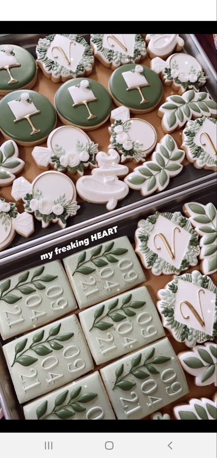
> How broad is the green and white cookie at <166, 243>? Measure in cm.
About 8.0 cm across.
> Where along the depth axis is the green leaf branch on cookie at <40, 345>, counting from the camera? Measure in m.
0.551 m from the camera.
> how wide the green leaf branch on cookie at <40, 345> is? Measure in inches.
It's about 1.1 in across.
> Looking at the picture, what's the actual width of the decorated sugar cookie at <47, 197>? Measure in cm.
Probably around 6.5 cm.
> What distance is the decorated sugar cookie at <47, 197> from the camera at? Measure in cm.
It's about 60.4 cm away.
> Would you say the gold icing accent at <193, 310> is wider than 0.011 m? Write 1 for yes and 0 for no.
1
